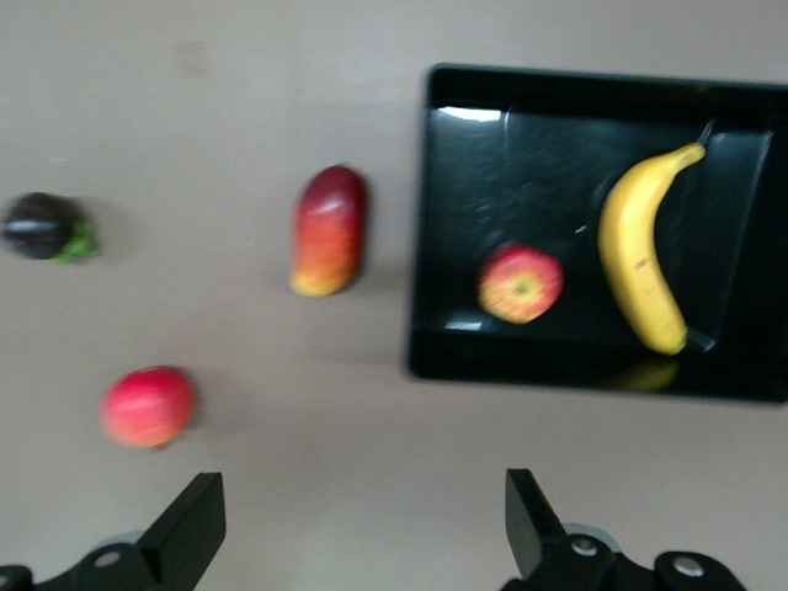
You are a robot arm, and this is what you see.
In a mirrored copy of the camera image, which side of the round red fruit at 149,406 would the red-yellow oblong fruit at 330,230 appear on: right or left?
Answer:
left
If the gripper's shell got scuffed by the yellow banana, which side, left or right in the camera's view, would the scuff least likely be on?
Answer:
left
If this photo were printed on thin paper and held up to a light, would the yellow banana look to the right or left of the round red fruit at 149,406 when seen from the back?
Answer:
left
